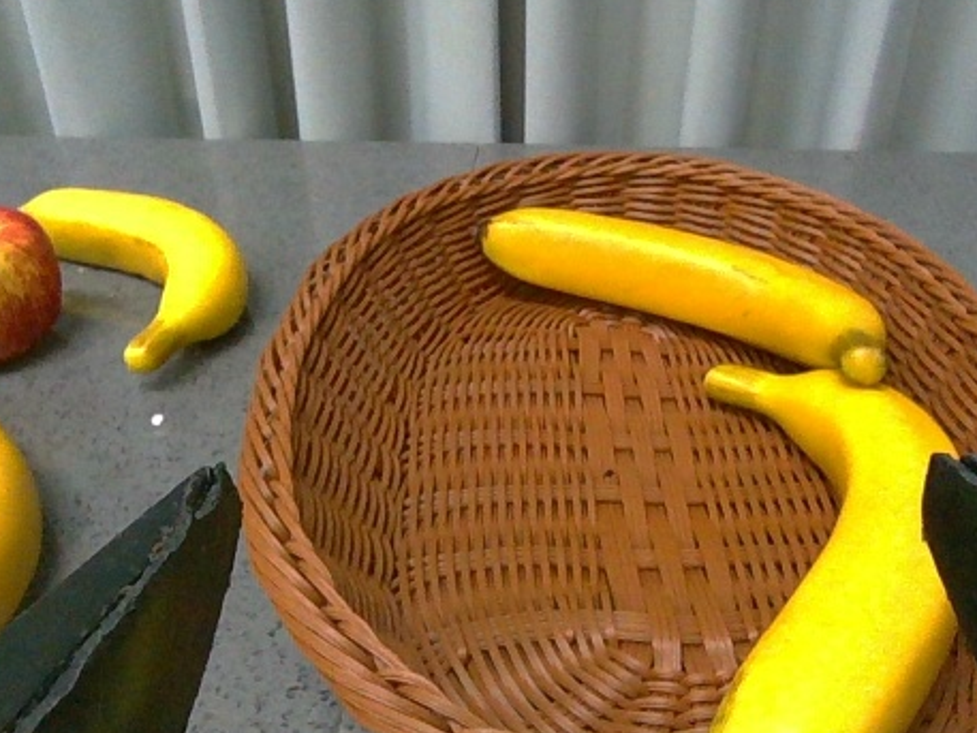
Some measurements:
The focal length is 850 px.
How far forward is the brown woven wicker basket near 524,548, measured from the fingertips along where the gripper points? Give it in metres. Return JSON. -> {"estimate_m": 0.128}
Would you need to slide right to line up with the smooth bright-yellow banana near 730,289? Return JSON. -> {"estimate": true}
In this wrist-cam shot, should you move up or down to point straight at the brown woven wicker basket? Return JSON. -> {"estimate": "down"}
